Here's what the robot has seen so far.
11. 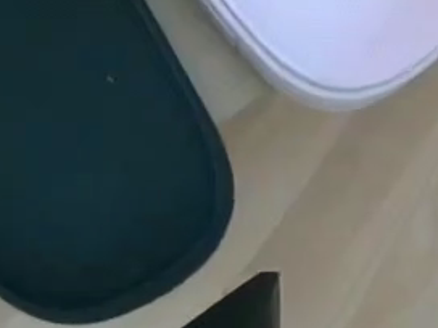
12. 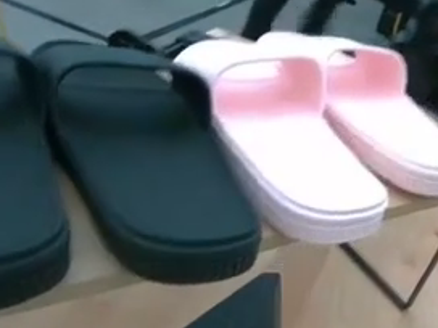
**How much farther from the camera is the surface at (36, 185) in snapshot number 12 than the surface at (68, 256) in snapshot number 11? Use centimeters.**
11.9

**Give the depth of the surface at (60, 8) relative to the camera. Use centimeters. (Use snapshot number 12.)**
324.9

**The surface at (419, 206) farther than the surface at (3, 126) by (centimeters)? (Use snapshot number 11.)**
18.3

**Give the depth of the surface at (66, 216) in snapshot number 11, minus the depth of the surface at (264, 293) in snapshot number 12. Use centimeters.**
5.4

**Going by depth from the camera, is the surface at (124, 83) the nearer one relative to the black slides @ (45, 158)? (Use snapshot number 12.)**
No

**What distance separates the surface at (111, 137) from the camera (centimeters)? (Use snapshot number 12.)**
31.4

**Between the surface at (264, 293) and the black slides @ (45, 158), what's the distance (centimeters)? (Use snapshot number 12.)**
21.6

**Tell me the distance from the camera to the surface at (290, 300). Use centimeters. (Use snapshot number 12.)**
47.4

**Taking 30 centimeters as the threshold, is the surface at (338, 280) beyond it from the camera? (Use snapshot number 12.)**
Yes

